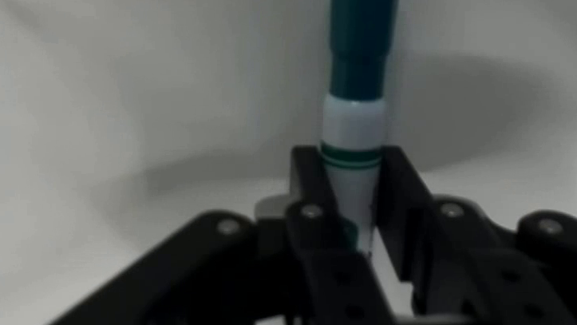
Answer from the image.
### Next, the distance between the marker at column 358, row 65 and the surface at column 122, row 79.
Approximately 0.073 m.

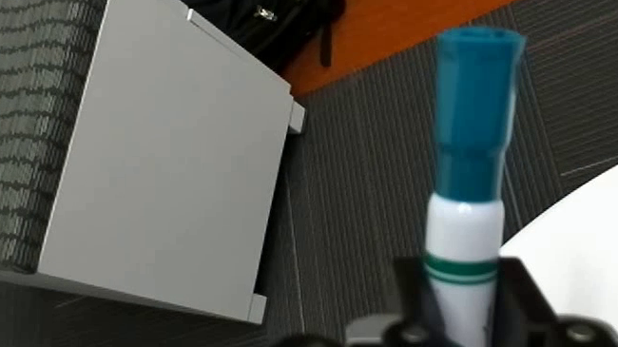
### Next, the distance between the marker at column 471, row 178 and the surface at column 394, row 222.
Approximately 1.062 m.

